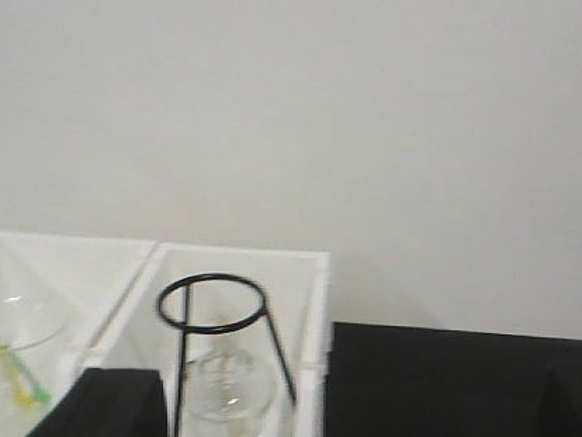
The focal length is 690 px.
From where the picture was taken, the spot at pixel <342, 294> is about 71.6 centimeters away.
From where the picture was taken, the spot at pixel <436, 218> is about 66.5 centimeters away.
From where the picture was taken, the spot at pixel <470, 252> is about 67.4 centimeters away.
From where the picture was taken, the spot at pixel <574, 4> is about 57.3 centimeters away.
